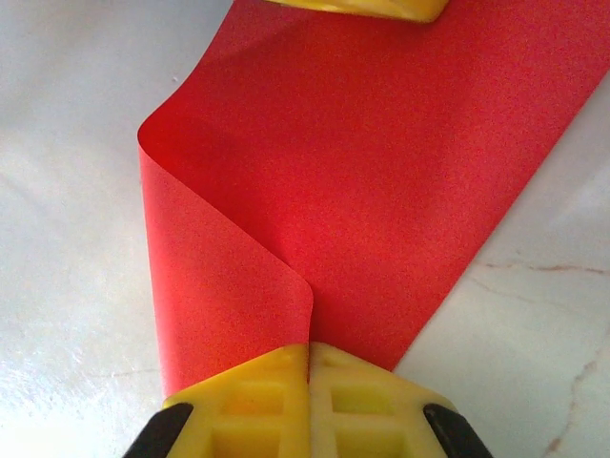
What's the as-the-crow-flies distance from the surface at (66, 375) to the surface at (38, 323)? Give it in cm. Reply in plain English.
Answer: The surface at (66, 375) and the surface at (38, 323) are 2.6 cm apart.
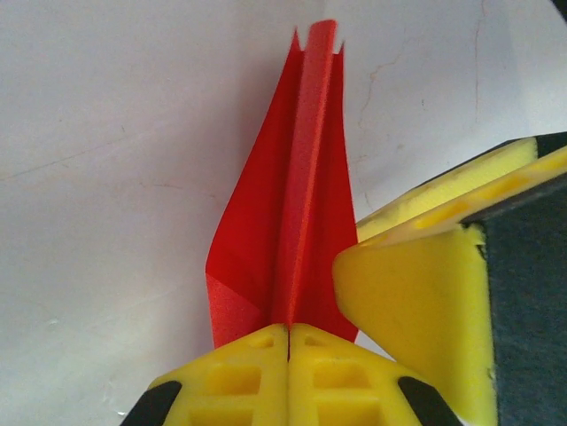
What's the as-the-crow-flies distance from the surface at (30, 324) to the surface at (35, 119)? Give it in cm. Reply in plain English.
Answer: The surface at (30, 324) and the surface at (35, 119) are 5.8 cm apart.
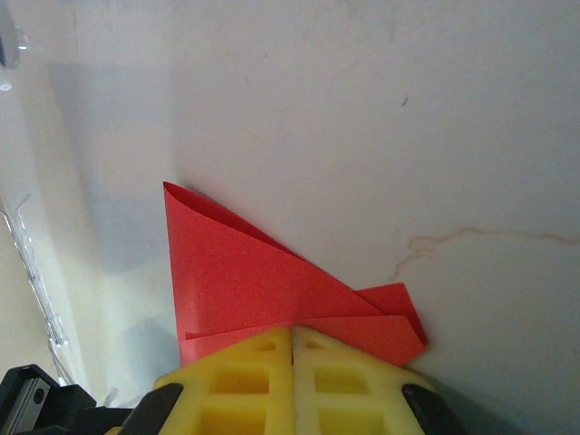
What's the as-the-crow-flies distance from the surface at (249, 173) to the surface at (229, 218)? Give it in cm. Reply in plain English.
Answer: The surface at (249, 173) and the surface at (229, 218) are 1.5 cm apart.
